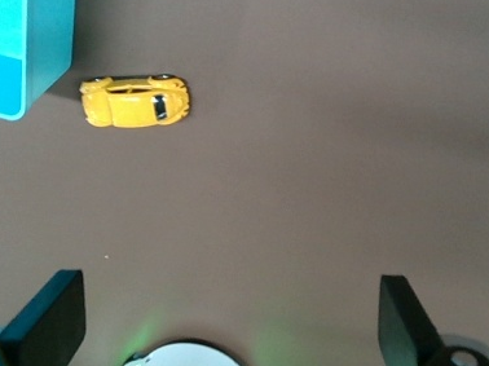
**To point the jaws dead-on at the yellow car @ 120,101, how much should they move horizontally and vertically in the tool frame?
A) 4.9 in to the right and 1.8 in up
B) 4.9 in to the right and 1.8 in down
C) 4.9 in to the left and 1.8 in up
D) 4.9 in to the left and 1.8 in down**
C

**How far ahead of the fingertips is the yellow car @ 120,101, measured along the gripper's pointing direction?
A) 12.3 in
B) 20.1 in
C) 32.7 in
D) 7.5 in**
A

